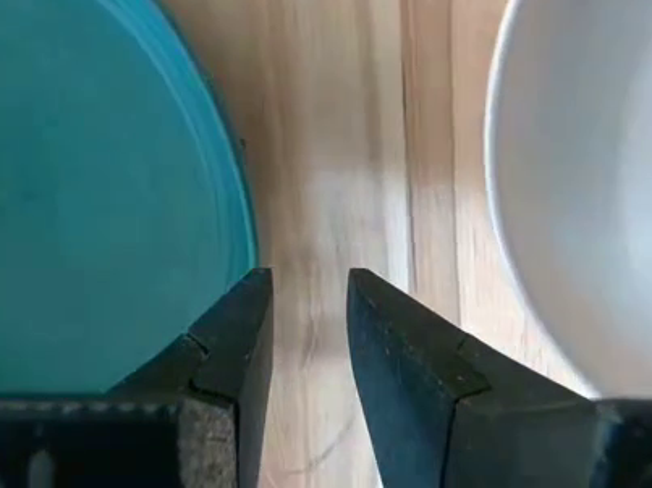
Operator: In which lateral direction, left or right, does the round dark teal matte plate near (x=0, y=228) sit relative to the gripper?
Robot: Confirmed: left.
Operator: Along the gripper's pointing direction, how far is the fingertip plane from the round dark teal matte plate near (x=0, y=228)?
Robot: The round dark teal matte plate near (x=0, y=228): 7.2 cm.
